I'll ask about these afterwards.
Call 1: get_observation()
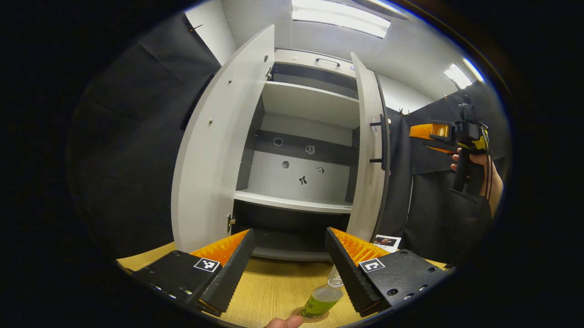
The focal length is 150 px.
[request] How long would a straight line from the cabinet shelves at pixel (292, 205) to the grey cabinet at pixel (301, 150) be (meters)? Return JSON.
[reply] {"estimate_m": 0.365}
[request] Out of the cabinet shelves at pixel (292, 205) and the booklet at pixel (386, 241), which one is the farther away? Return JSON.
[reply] {"estimate": "booklet"}
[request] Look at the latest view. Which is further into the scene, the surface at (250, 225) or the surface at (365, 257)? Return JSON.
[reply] {"estimate": "surface at (250, 225)"}
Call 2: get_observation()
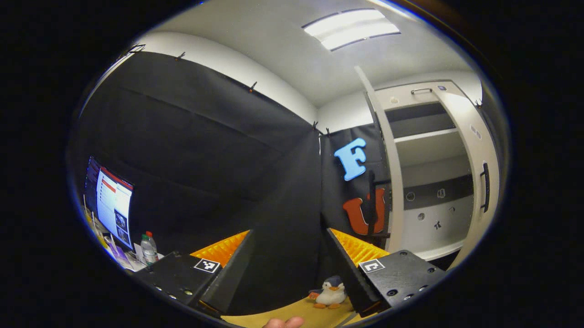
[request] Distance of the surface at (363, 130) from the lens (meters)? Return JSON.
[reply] {"estimate_m": 1.209}
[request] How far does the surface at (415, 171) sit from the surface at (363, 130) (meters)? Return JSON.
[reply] {"estimate_m": 0.836}
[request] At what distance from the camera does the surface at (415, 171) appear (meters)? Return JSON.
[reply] {"estimate_m": 0.485}
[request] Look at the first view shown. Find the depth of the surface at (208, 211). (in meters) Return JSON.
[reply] {"estimate_m": 0.223}
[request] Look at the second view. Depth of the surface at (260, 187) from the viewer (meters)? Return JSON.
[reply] {"estimate_m": 0.765}
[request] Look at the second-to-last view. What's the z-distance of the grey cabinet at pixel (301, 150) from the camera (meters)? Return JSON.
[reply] {"estimate_m": 0.690}
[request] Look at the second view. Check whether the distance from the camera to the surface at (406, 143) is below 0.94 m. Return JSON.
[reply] {"estimate": true}
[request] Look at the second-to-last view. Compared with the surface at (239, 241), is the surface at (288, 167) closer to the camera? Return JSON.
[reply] {"estimate": false}
